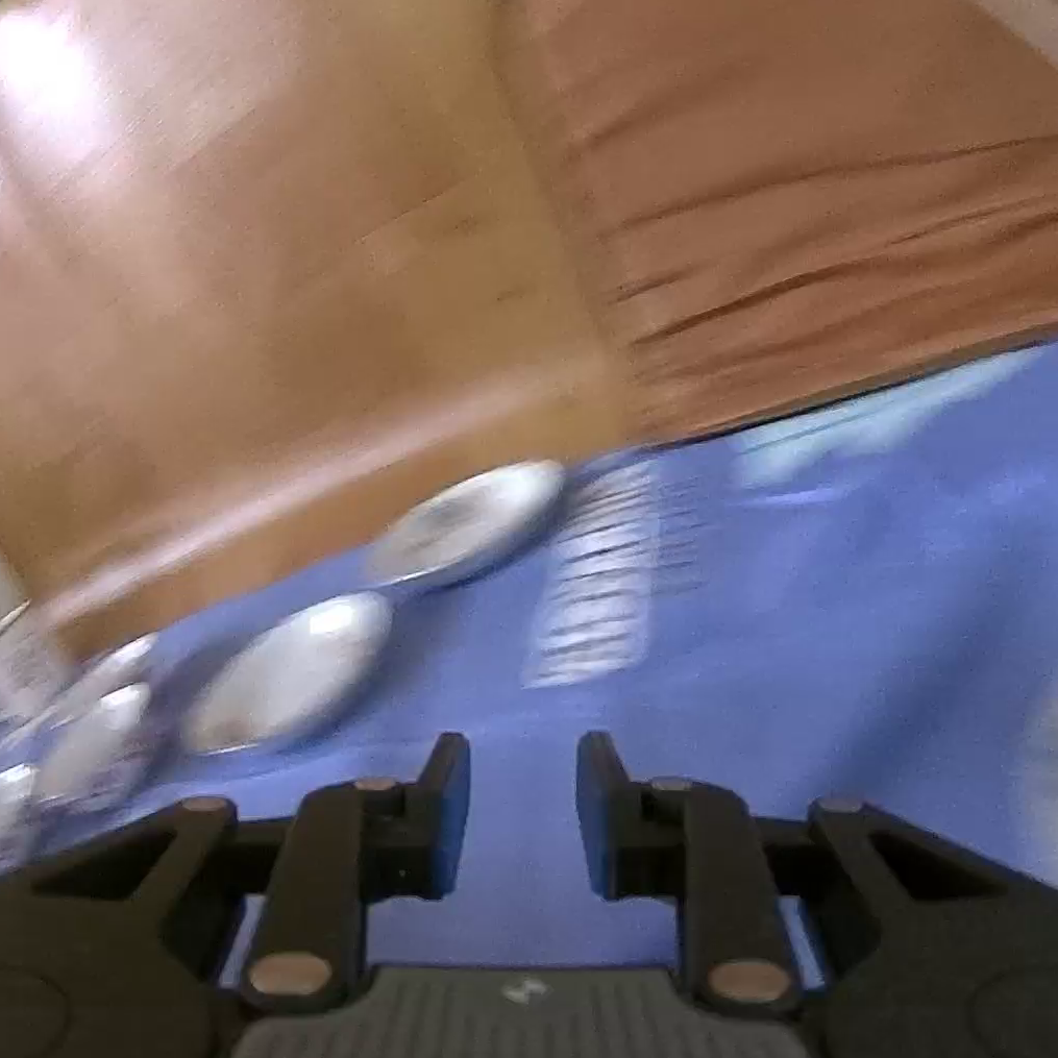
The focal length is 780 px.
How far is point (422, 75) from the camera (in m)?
0.39
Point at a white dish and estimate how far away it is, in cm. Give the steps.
Pixel: (480, 521)
Opposite edges: (369, 578), (565, 480)
Size in the image = √((565 - 369)² + (578 - 480)²) = 219 px
Physical size ≈ 13.2 cm
Distance from the camera = focal length × physical size / size in the image = 780 × 13.2 / 219 = 47.0 cm
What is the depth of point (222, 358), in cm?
53.4
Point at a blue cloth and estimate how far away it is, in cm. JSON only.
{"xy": [867, 624], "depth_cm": 24.2}
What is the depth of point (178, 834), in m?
0.08
